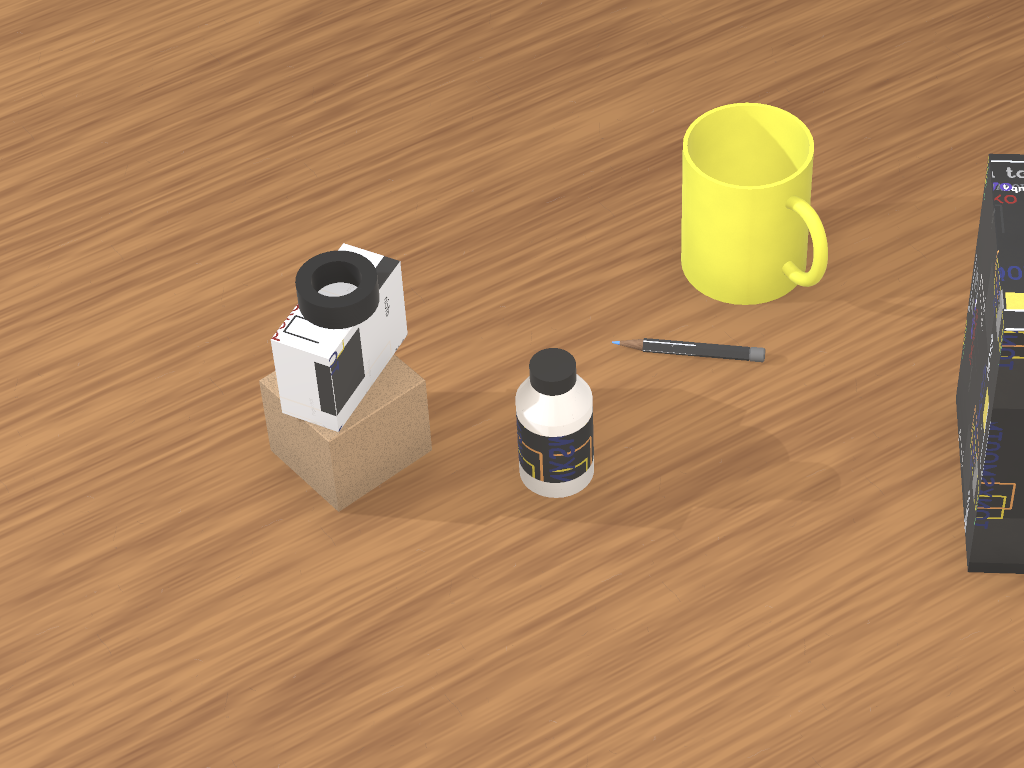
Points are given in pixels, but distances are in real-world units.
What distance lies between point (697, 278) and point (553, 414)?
0.22 metres

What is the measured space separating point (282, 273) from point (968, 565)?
54.2 centimetres

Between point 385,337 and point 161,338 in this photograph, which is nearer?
point 385,337

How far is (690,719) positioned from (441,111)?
598mm

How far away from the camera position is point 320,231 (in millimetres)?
1809

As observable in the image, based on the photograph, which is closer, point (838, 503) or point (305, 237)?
point (838, 503)

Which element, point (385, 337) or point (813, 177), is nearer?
point (385, 337)

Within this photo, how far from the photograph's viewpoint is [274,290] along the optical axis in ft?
5.80

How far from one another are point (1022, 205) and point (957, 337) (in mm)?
246

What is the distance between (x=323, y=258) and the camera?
1.56m

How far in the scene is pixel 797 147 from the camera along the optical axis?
171.9 centimetres

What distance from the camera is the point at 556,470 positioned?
1.60 m

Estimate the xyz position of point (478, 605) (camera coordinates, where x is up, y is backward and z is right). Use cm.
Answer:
(-14.1, -156.4, -2.1)

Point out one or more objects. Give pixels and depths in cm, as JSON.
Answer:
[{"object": "mug", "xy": [749, 222], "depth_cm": 168.1}]

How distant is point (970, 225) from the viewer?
5.860 ft

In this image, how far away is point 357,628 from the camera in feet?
5.10

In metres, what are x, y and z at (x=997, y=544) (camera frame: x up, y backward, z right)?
(-0.101, -1.544, 0.305)

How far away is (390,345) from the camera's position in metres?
1.61
